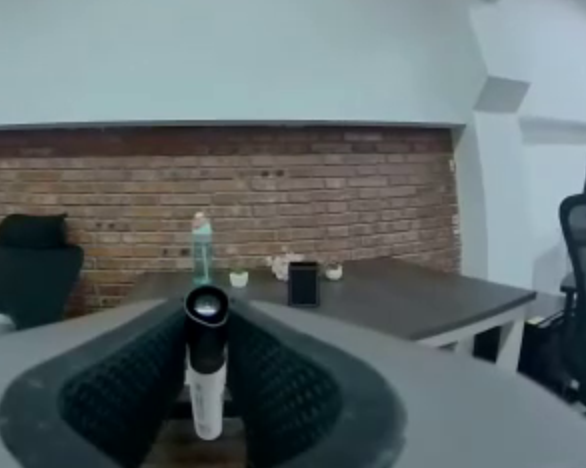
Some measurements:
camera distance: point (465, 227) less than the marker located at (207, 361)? No.
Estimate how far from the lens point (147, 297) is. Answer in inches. 37.4 in.
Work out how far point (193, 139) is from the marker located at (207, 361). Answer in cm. 134.8 cm.
